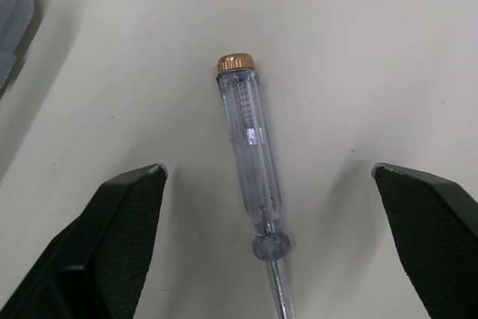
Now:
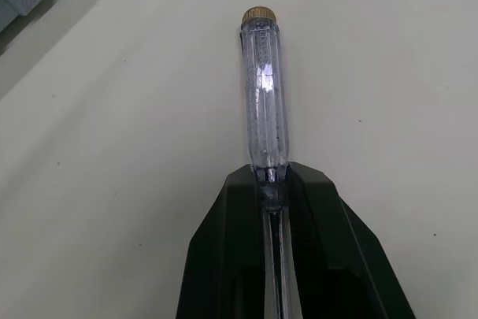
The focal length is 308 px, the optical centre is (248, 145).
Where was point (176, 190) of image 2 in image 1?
[189, 243]
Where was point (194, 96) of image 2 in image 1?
[188, 152]
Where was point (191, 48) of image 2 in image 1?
[176, 99]
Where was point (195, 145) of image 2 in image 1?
[199, 200]
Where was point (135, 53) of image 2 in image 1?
[121, 112]
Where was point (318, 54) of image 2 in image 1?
[308, 89]
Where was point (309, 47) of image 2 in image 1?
[298, 82]
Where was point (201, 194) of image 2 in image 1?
[212, 245]
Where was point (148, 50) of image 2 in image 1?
[133, 106]
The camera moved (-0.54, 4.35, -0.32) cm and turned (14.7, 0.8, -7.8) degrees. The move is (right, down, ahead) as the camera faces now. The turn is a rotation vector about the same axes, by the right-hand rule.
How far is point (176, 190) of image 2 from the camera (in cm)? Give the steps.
Same point in image 1: (189, 243)
Lens distortion: small
Without the rotation = (189, 243) rotated by (-14.7, -0.8, 7.8) degrees = (157, 329)
Shift in y = 329 - 190 = 139 px
Pixels from centre = 329 - 145 = 184 px
Depth = (focal length * move down - pixels from centre * move ahead) / shift = (308 * 4.35 - 184 * (-0.32)) / 139 = (1339.8 - (-58.88)) / 139 = 1398.68 / 139 = 10.1 cm
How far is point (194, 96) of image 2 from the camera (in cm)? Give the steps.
Same point in image 1: (188, 152)
Lens distortion: small
Without the rotation = (188, 152) rotated by (-14.7, -0.8, 7.8) degrees = (175, 224)
Shift in y = 224 - 96 = 128 px
Pixels from centre = 224 - 145 = 79 px
Depth = (focal length * move down - pixels from centre * move ahead) / shift = (308 * 4.35 - 79 * (-0.32)) / 128 = (1339.8 - (-25.28)) / 128 = 1365.08 / 128 = 10.7 cm
